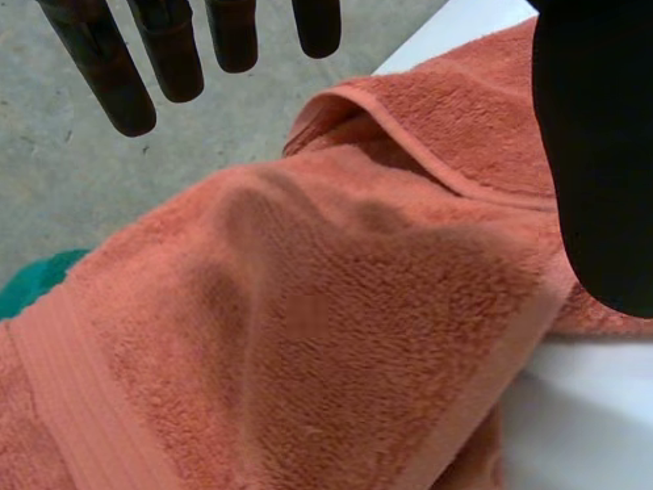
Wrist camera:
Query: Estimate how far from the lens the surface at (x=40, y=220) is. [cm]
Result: 45.7 cm
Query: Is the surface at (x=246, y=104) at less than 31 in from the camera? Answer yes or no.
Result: Yes
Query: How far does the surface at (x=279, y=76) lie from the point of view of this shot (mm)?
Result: 541 mm
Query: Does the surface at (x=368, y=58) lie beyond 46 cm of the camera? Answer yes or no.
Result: Yes
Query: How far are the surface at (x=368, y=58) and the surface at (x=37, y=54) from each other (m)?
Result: 0.336 m
